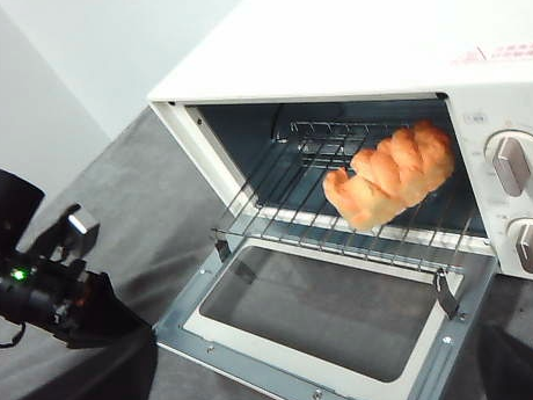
gripper lateral delta to the rack at (279, 205) ... 3.9 centimetres left.
end effector tip to the bread at (411, 162) distance ... 29.0 centimetres.
forward end effector travel left to the oven at (344, 322) ... 30.1 centimetres.
the oven at (344, 322) L-R distance from jaws ... 2.5 centimetres right.
